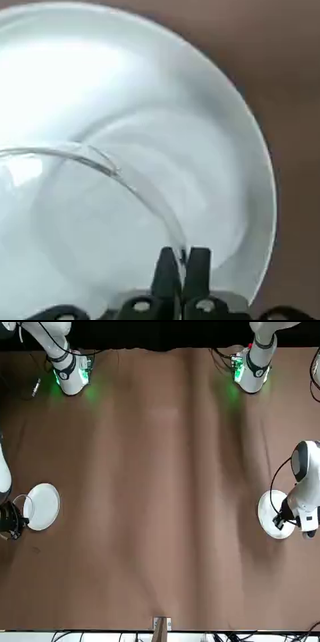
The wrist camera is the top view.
depth of the surface at (x=55, y=156) (cm): 17.9
the surface at (x=99, y=272) depth value (cm): 18.6
the surface at (x=158, y=280) camera distance (cm): 13.0
the surface at (x=55, y=156) to the surface at (x=127, y=250) dist (cm): 4.8
the surface at (x=260, y=17) camera distance (cm): 19.9
the surface at (x=11, y=77) depth (from camera) (cm): 18.8
camera range to the surface at (x=127, y=250) (cm): 18.6
camera range to the surface at (x=80, y=237) (cm): 18.4
